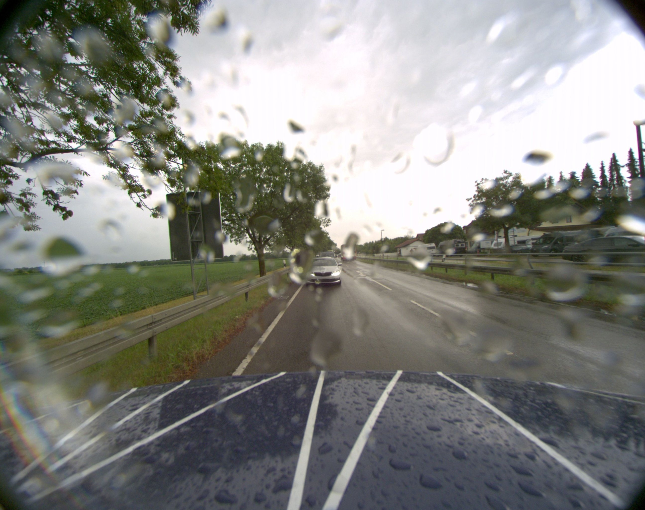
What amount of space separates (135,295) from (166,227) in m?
15.7

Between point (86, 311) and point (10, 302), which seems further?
point (10, 302)

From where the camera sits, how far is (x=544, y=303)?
6981mm

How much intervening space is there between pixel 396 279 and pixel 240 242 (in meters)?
17.8

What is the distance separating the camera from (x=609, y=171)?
38.7 meters

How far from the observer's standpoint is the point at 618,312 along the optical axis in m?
5.35

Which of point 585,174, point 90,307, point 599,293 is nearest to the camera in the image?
point 599,293

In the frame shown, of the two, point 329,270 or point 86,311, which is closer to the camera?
point 329,270

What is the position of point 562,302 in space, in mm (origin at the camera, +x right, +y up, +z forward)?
(6838, -1299, 6489)

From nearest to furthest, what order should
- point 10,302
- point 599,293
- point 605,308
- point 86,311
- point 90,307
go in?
point 605,308 < point 599,293 < point 86,311 < point 90,307 < point 10,302

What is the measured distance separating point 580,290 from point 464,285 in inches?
151

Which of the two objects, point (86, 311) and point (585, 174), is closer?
point (86, 311)

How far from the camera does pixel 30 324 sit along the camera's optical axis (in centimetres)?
1106

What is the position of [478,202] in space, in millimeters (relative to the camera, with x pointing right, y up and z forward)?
(19412, 6886, 28472)

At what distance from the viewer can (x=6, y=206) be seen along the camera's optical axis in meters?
5.03

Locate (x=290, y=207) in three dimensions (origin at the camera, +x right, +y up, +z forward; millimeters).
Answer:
(-3771, 5642, 25395)

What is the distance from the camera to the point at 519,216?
2291cm

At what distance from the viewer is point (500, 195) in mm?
24653

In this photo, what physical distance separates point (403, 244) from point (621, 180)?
40.0m

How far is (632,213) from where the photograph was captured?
3551cm

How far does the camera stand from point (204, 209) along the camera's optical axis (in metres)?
8.18

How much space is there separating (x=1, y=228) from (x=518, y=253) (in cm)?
3974

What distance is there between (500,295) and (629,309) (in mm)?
2838
